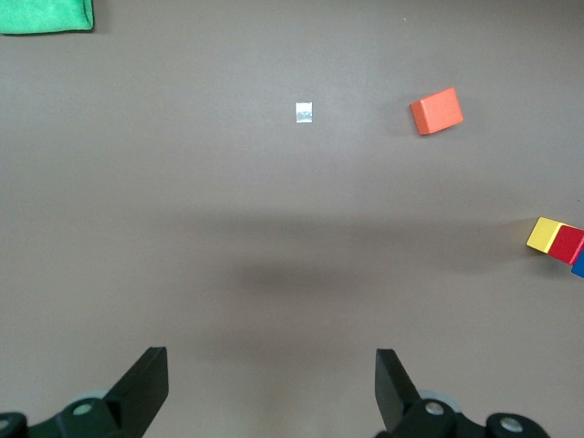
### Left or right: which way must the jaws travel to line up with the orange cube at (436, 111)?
right

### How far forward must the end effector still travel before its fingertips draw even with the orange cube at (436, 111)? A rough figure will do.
approximately 14 in

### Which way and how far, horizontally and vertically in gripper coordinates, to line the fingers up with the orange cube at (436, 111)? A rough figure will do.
8 in right, then 7 in up

